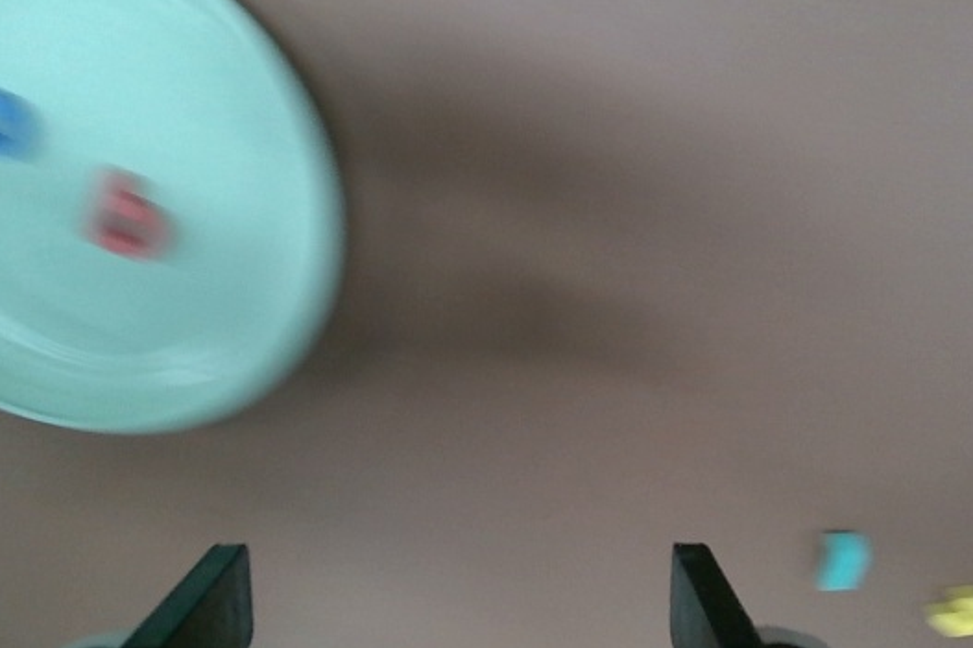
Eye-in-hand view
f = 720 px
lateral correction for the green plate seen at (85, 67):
Left 142 mm.
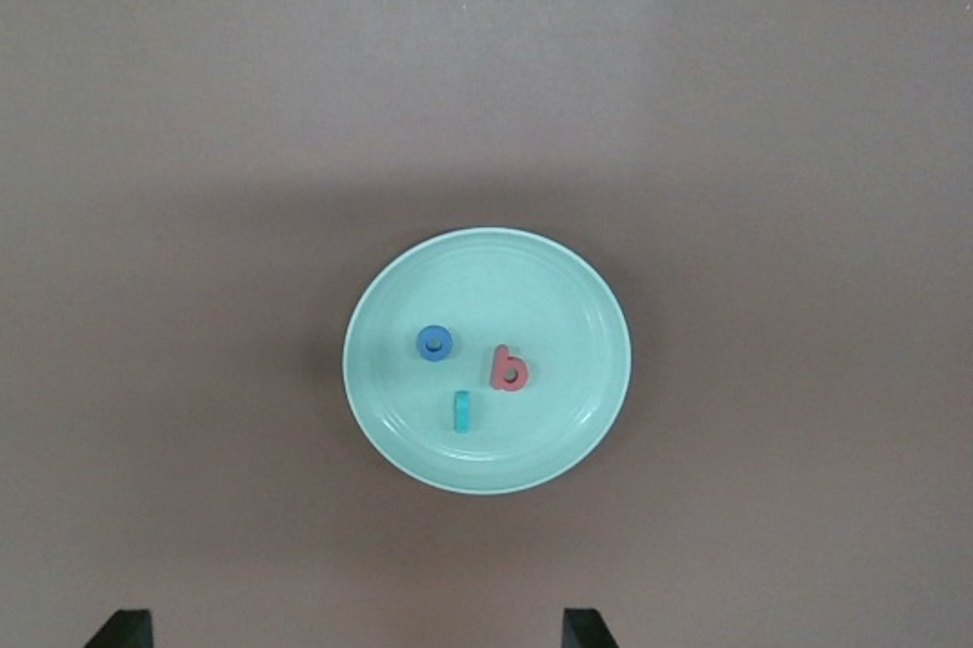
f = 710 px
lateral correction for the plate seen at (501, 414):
Right 80 mm.
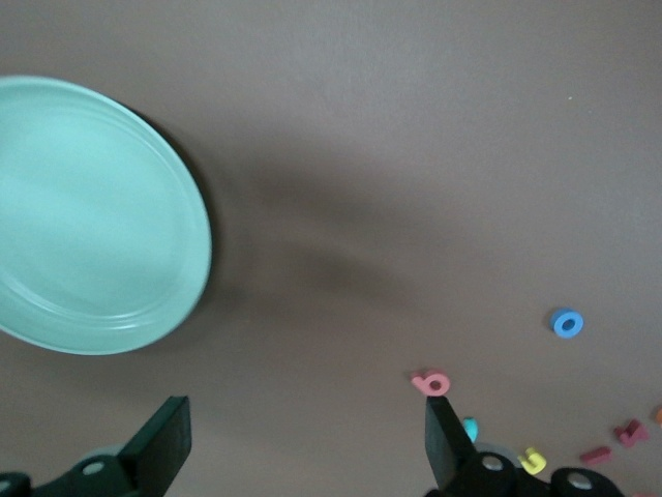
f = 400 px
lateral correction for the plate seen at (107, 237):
Left 163 mm.
